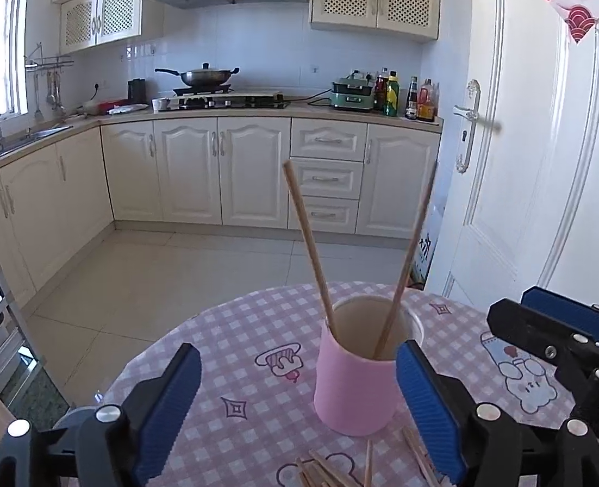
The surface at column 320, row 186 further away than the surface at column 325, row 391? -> Yes
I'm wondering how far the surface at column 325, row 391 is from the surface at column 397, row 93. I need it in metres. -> 1.9 m
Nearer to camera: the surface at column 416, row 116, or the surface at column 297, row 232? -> The surface at column 416, row 116
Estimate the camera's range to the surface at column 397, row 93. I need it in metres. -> 1.8 m
